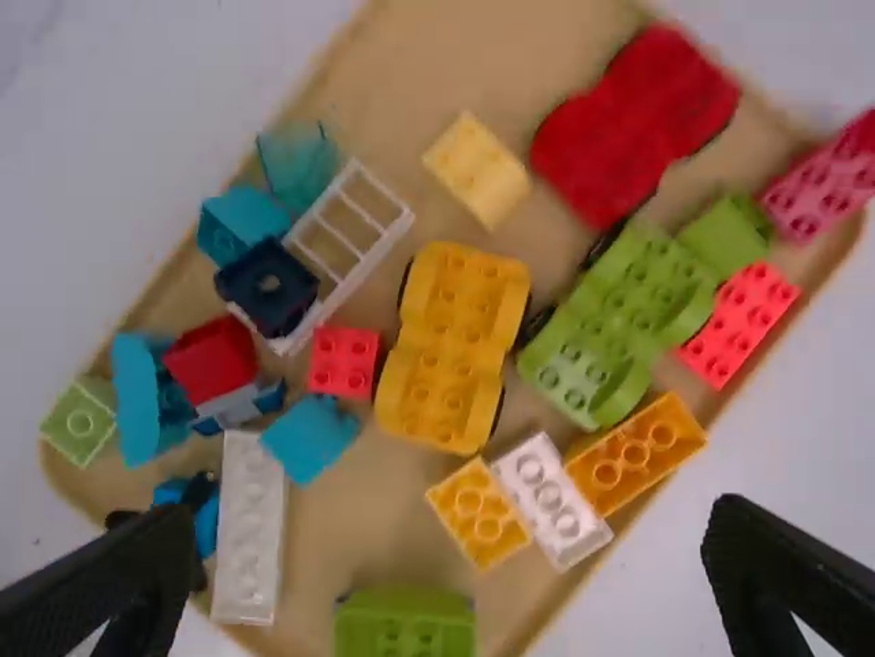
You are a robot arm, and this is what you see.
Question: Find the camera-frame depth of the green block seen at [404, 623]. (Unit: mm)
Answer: 234 mm.

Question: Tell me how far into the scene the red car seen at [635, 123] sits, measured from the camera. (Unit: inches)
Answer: 9.8 in.

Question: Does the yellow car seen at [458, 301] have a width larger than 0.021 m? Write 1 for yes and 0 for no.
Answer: 1

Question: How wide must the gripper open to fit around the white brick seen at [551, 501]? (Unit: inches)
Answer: 1.2 in.

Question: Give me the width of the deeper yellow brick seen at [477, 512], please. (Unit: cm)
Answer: 3.2 cm.

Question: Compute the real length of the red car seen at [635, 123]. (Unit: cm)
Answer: 9.1 cm.

